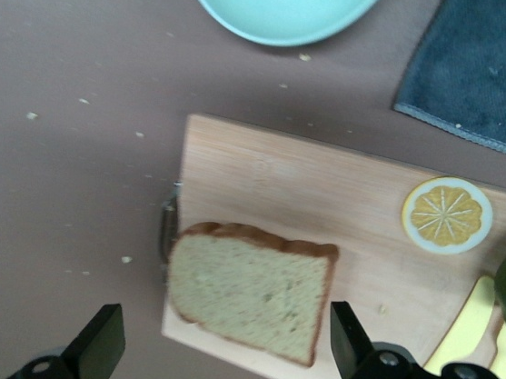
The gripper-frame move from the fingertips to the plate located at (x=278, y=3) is thirty millimetres right, one hundred sixty-nine millimetres up and ninety-one millimetres forward.
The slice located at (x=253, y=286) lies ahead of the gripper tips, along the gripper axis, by one hundred twenty-five millimetres.
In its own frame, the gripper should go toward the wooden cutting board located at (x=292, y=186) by forty-four millimetres right and forty-one millimetres up.
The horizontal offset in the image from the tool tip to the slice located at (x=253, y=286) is fourteen millimetres right.
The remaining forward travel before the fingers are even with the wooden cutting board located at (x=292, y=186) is one hundred eighteen millimetres.
